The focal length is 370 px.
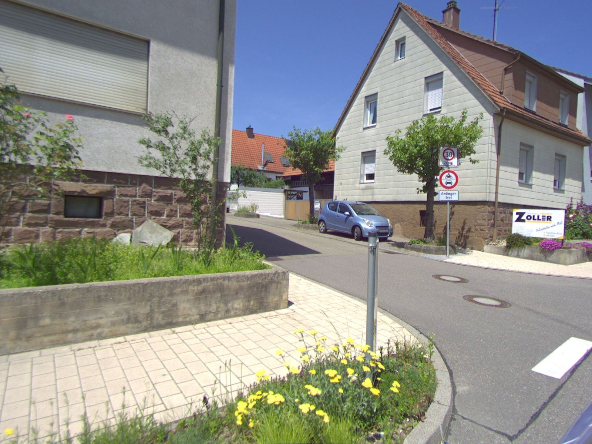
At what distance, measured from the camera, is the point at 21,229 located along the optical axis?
5.73 metres

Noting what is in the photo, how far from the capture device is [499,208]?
13.3 m

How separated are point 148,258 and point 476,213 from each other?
12133mm

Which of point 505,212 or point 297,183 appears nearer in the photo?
point 505,212

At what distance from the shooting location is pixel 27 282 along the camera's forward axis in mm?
3819

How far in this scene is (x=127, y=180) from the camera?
6.49 metres

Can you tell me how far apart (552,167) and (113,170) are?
17061 millimetres

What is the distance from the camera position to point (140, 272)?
4.39 meters

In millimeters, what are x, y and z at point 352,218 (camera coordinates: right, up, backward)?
(2250, 118, -14376)

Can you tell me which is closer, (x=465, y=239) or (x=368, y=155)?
(x=465, y=239)

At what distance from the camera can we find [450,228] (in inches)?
562

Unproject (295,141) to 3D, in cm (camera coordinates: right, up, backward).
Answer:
(1, 363, -1708)

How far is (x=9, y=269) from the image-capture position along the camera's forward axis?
166 inches

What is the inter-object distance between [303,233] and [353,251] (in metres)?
4.99

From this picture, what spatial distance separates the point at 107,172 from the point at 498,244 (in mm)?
12385

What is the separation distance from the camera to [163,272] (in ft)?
14.9

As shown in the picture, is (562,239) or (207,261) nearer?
(207,261)

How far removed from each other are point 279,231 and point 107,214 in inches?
366

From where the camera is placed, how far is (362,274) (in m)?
7.68

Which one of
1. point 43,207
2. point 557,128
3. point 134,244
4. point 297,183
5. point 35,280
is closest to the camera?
point 35,280

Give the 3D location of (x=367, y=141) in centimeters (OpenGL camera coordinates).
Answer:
(356, 384, -1815)

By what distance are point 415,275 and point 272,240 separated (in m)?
5.50

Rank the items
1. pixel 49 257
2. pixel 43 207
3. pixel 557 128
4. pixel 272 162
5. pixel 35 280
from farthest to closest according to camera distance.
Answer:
pixel 272 162 → pixel 557 128 → pixel 43 207 → pixel 49 257 → pixel 35 280
